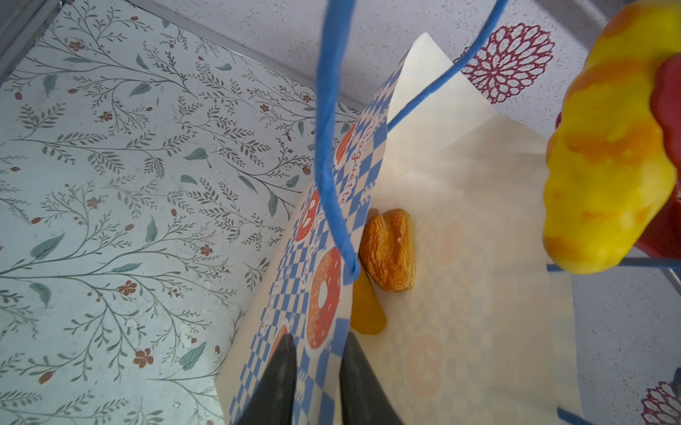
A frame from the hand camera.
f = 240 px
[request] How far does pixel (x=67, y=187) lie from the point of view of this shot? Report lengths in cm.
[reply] 28.3
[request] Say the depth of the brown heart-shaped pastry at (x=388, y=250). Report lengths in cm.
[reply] 30.5
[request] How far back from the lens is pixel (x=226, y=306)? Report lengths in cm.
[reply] 31.4
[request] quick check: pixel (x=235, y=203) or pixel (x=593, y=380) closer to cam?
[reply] pixel (x=235, y=203)
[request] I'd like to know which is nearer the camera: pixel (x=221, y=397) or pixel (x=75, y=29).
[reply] pixel (x=221, y=397)
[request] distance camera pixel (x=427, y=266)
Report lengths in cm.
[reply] 26.7
